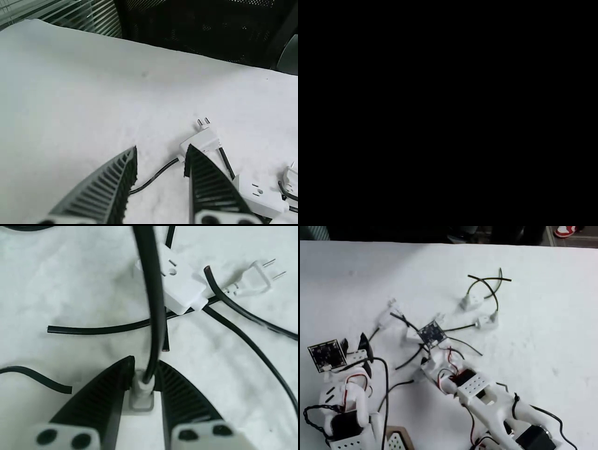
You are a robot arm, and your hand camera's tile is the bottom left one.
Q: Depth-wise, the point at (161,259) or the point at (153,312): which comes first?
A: point at (153,312)
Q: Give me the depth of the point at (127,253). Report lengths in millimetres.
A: 178
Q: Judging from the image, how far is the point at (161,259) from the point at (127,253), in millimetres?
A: 40
